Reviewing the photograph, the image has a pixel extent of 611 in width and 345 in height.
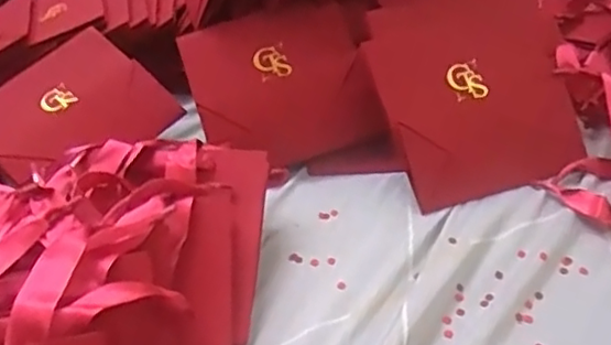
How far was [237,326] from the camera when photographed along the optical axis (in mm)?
406

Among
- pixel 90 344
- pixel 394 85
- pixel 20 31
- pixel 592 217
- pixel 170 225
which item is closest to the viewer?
pixel 90 344

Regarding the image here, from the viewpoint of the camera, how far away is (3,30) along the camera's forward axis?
65.5 cm

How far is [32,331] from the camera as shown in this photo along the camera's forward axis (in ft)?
1.003

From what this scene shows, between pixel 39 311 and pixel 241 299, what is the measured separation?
13.7cm

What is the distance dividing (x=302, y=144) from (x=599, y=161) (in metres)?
0.228

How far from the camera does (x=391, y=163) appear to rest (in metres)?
0.540

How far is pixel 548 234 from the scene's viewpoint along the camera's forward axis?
1.515 ft

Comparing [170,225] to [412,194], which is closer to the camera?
[170,225]

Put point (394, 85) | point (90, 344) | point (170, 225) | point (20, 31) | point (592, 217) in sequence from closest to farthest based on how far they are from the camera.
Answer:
point (90, 344)
point (170, 225)
point (592, 217)
point (394, 85)
point (20, 31)

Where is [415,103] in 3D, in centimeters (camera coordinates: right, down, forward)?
(8.3, -5.2, 51.0)

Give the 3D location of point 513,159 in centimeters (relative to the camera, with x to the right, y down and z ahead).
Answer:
(15.5, -1.0, 50.6)

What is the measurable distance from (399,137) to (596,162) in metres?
0.153

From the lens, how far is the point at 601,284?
42.6 centimetres

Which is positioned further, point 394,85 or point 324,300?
point 394,85

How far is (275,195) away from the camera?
20.32 inches

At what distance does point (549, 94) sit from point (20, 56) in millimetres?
463

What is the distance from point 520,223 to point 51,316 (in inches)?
12.32

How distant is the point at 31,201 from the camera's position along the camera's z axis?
0.422 metres

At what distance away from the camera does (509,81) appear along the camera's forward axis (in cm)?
52.6

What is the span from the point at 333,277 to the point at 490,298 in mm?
101

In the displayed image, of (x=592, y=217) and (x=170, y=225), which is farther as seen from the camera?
(x=592, y=217)

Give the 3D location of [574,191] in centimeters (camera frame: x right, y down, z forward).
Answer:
(19.1, 1.3, 48.2)
